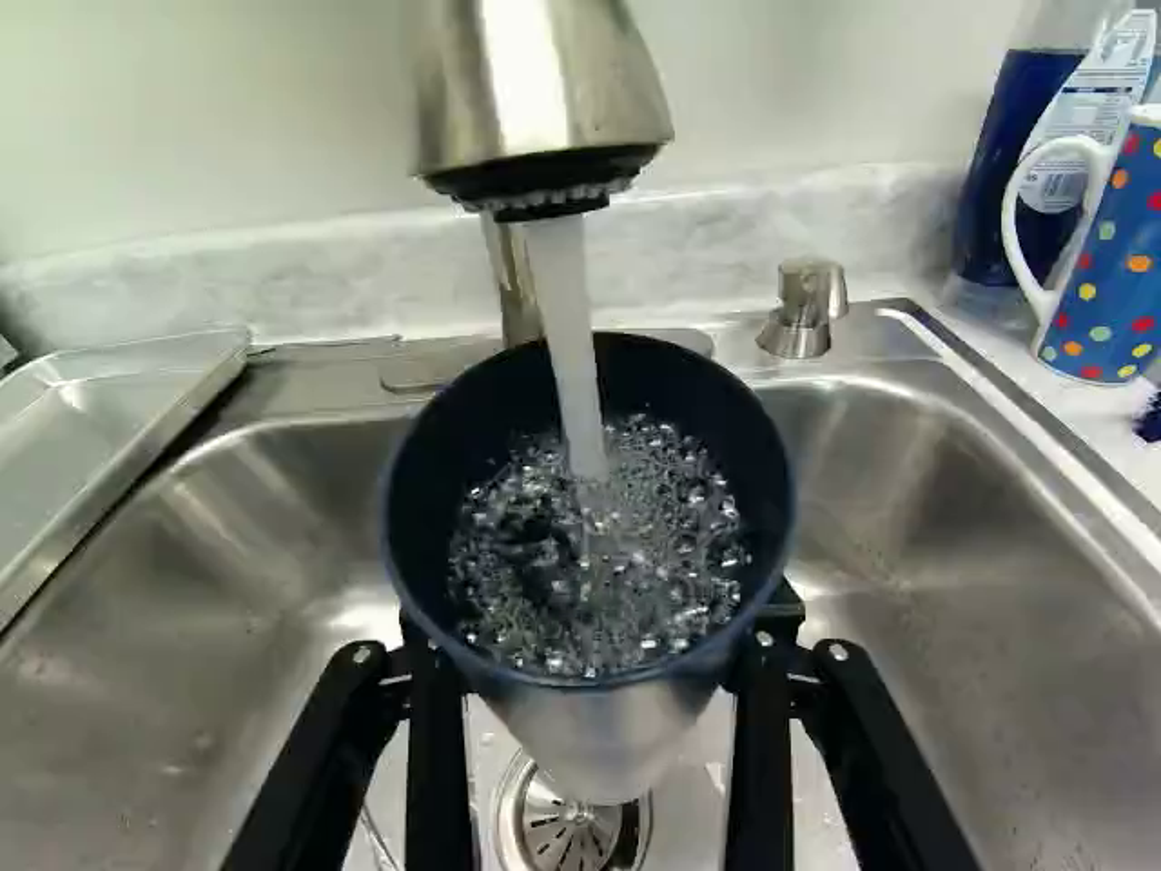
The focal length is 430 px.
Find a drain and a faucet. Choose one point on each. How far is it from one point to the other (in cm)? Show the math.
Drain: at (546, 830), depth ≈ 29.6 cm
Faucet: at (541, 113), depth ≈ 6.9 cm
Gap across the image ≈ 31.9 cm
Depth gap = 29.6 − 6.9 = 22.7 cm
Straight-line distance = √(gap across the image² + depth gap²) = √(31.9² + 22.7²) = 39.2 cm
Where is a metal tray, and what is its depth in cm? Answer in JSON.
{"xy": [158, 389], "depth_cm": 35.2}
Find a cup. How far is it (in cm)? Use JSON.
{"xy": [1074, 345], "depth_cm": 25.1}
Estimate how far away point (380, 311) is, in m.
0.380
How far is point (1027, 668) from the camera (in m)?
0.214
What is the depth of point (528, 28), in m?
0.069
